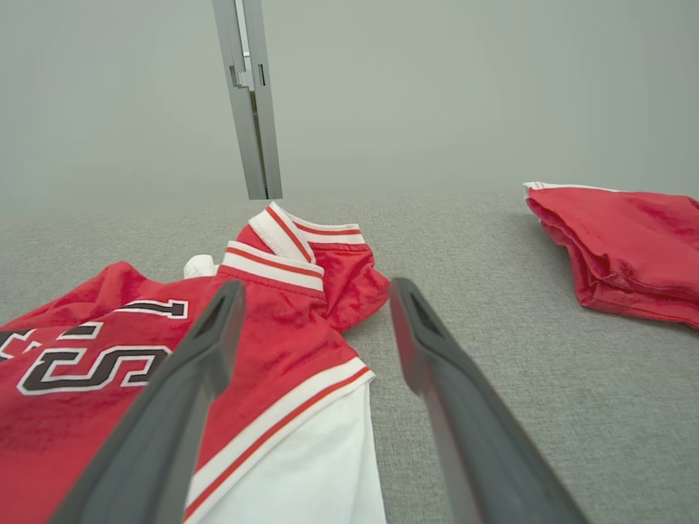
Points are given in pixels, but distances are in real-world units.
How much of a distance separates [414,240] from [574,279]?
128 mm

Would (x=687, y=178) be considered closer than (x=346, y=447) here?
No

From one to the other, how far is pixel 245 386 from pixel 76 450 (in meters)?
0.092

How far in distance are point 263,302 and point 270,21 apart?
1.959ft

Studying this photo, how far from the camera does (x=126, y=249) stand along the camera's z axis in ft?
1.110

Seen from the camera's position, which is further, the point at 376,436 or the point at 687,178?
the point at 687,178

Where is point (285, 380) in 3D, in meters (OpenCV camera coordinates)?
(-0.034, 0.062, 0.188)

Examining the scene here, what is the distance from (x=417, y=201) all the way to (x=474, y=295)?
0.607 ft

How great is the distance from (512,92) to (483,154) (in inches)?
4.63

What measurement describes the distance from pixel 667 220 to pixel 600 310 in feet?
0.418

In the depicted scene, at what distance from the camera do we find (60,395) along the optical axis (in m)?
0.167

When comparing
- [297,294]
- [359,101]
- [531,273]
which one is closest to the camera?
[297,294]

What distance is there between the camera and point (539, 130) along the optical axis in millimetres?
721

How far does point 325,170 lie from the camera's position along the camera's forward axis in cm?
74.8

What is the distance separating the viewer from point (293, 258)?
8.98 inches

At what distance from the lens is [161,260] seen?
12.59 inches

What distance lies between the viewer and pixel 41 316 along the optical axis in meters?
0.215

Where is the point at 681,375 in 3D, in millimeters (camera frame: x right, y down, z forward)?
(198, 68, 234)

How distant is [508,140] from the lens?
0.729 metres

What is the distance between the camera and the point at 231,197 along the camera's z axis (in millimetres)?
770

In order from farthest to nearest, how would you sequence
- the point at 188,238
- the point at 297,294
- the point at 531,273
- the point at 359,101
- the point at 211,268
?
the point at 359,101, the point at 188,238, the point at 531,273, the point at 211,268, the point at 297,294

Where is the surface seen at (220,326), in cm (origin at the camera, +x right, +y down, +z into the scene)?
(-3.2, 1.6, 8.7)

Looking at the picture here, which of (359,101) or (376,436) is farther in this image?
(359,101)
